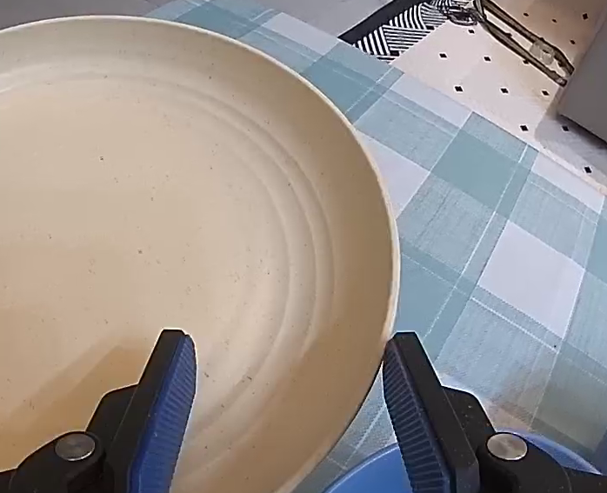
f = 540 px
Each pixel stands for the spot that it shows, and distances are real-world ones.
The spot at 524,193 is how far from the spot at 550,4? Tell me briefly.
Around 170 centimetres, point to point.
How long would a straight line from the spot at 347,343 to the spot at 508,467 be? Tell me briefly.
That's roughly 7 centimetres.
What's the distance to the spot at 523,227 from the camera position? Tell me briefly.
Maybe 39 centimetres.
Depth-wise, which is further back, the spot at 524,193 or the spot at 508,467? Tell me briefly.
Probably the spot at 524,193.
I want to know how far the spot at 529,260 is from the camera. Tell me briefly.
Roughly 37 centimetres from the viewpoint.
Please verify whether the lens is less than 230 centimetres from the spot at 550,4.
yes
Checking: how far is the spot at 97,206 from my camera right now? Tell me briefly.
Depth: 16 centimetres.
